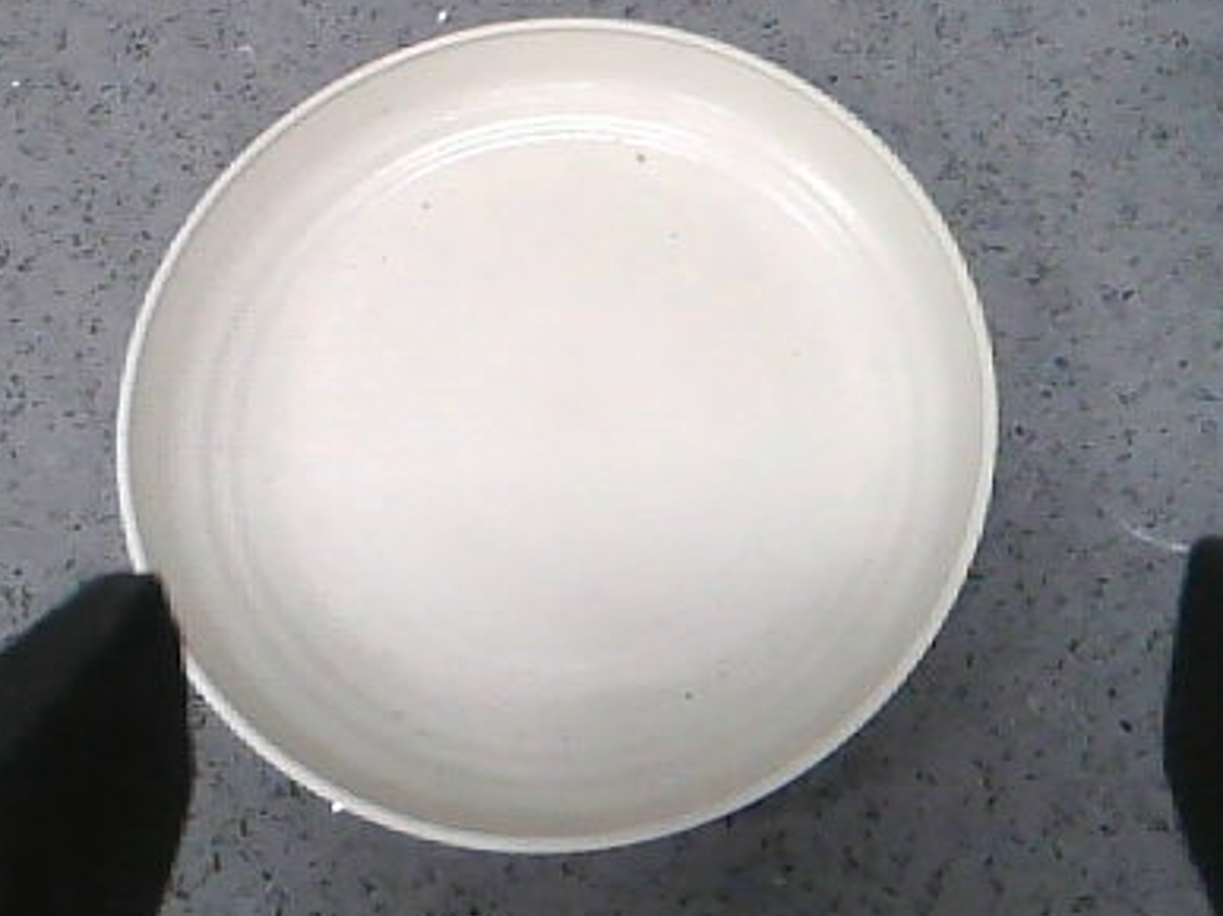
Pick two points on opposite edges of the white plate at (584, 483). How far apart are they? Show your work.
Real span ≈ 19.4 cm
Edge pixels: (374, 63), (744, 803)
Span in the image = √((744 - 374)² + (803 - 63)²) = 827 px
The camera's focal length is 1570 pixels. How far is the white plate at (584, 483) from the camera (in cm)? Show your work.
Depth = focal length × real span / span in the image = 1570 × 19.4 / 827 = 36.8 cm
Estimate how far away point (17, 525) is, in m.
0.368
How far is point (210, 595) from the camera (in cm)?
34.0
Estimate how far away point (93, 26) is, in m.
0.427
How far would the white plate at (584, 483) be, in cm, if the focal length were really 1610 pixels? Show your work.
Depth = focal length × real span / span in the image = 1610 × 19.4 / 827 = 37.8 cm
